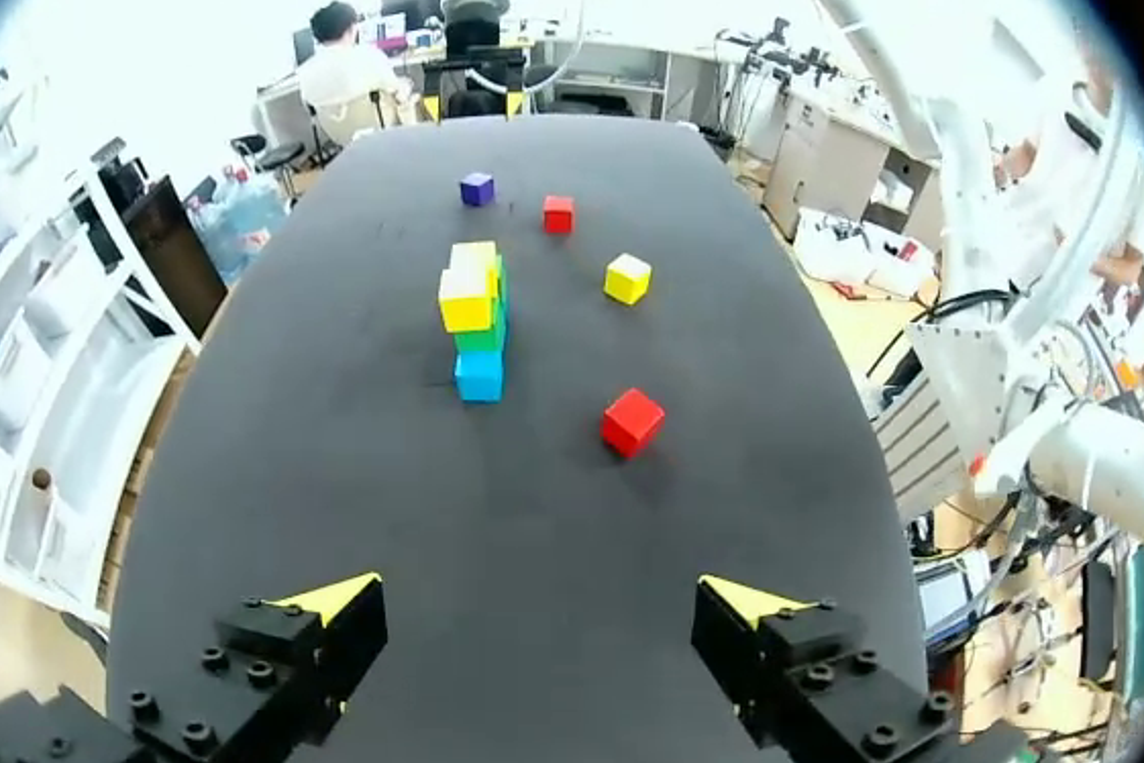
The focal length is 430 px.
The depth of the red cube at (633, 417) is 28.1 cm.
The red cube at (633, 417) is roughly 4.2 cm across.
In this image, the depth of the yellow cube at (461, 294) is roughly 25.9 cm.
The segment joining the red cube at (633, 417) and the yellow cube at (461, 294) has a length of 13.7 cm.
